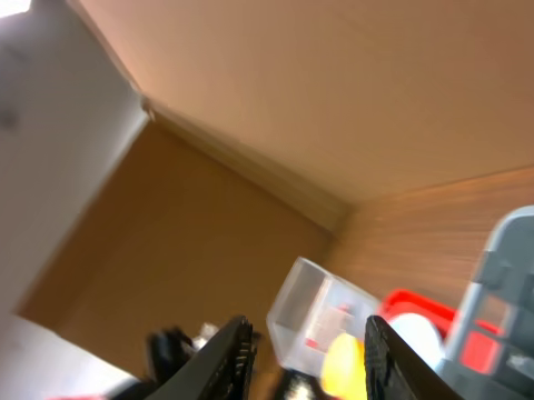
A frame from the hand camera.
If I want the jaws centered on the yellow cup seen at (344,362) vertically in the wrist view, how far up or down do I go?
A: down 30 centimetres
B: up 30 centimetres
A
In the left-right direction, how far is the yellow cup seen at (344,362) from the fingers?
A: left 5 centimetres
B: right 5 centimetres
B
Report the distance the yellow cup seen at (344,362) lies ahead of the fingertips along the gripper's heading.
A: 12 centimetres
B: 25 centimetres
B
